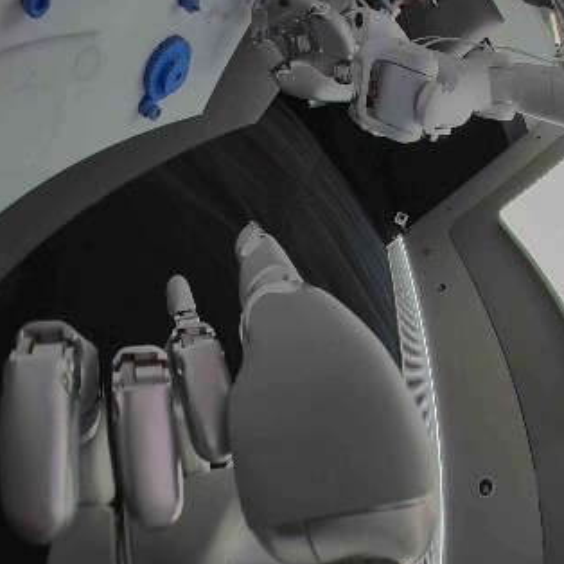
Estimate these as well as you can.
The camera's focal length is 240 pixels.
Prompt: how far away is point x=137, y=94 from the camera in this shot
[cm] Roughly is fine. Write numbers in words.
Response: Twenty centimetres.

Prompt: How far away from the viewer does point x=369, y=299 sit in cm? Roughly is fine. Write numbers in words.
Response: One hundred eighty-four centimetres.

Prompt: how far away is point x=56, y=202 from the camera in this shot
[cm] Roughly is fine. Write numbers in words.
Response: Nineteen centimetres.

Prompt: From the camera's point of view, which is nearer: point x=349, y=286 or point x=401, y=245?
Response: Point x=349, y=286.

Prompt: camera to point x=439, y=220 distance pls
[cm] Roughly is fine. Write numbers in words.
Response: Two hundred seventy-four centimetres.

